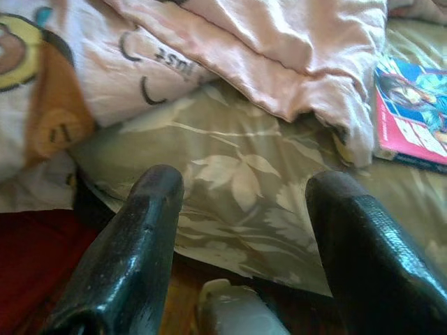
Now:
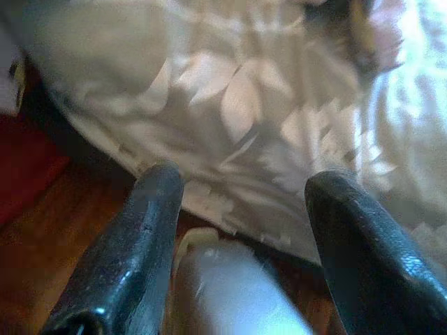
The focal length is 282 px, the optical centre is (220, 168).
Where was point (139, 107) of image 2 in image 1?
hidden
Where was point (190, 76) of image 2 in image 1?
[206, 171]
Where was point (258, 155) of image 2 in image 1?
[262, 218]
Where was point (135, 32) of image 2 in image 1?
[165, 147]
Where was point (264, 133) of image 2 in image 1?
[264, 203]
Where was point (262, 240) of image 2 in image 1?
[275, 281]
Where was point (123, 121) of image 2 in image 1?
hidden
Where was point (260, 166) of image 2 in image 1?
[265, 224]
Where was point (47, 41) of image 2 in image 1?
[100, 159]
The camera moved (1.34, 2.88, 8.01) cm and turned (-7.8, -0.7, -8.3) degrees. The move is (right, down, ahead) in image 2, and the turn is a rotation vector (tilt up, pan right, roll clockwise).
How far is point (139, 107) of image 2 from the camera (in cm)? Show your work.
Same point in image 1: hidden, so can't triangulate
Depth by eye ≈ 22.7 cm
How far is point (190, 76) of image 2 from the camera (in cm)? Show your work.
Same point in image 1: (206, 171)
Lens distortion: small
Without the rotation = (206, 171) rotated by (7.8, 0.7, 8.3) degrees = (212, 131)
Shift in y = 131 − 76 = 55 px
Pixels from centre = 131 − 168 = -37 px
Depth = (focal length × move down − pixels from centre × move ahead) ÷ shift = (282 × 2.88 − (-37) × 8.01) ÷ 55 = (812.16 − (-296.37)) ÷ 55 = 1108.53 ÷ 55 = 20.2 cm
